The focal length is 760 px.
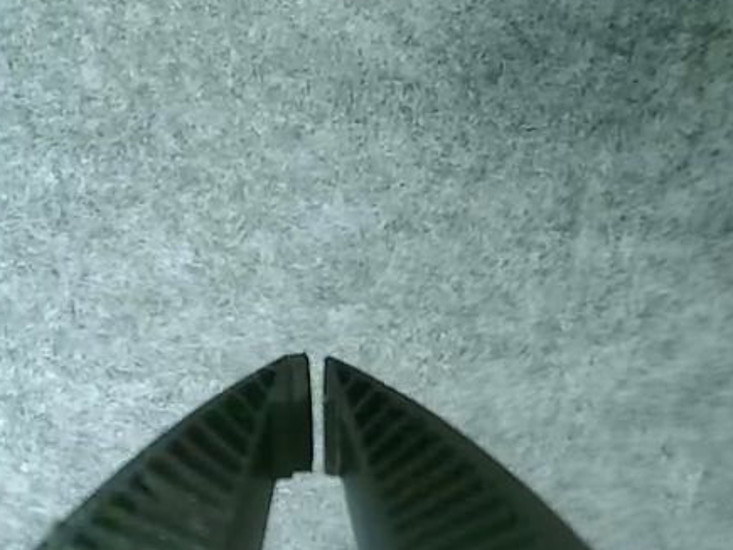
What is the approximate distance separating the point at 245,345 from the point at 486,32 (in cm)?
11.2

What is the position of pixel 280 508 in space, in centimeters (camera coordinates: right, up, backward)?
(-2.7, -7.3, -24.1)

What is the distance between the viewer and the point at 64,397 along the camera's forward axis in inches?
9.33

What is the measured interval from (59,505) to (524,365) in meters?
0.155

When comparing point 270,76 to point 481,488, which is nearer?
point 481,488

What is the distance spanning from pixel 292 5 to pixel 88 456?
0.151 meters

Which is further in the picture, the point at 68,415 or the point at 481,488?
the point at 68,415

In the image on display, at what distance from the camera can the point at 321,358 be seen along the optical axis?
227 mm

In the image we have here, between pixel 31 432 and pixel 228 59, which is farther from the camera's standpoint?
pixel 31 432

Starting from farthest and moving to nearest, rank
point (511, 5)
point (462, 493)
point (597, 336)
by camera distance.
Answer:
point (597, 336) > point (511, 5) > point (462, 493)

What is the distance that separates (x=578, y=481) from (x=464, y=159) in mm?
102

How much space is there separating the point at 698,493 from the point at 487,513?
0.165m

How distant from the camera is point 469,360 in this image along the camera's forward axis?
0.223 metres

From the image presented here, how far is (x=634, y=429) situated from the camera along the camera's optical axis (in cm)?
22.4

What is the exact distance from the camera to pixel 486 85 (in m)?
0.202

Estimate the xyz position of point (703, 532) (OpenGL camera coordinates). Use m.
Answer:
(0.099, -0.076, -0.230)

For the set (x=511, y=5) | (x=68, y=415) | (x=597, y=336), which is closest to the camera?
(x=511, y=5)

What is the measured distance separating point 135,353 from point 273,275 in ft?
0.164

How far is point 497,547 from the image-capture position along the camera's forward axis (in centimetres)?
8.4

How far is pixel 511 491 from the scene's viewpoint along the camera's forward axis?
0.093 meters

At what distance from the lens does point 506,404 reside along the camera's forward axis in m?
0.226

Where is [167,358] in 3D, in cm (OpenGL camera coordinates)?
(-6.0, -2.5, -23.1)

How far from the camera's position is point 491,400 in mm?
226
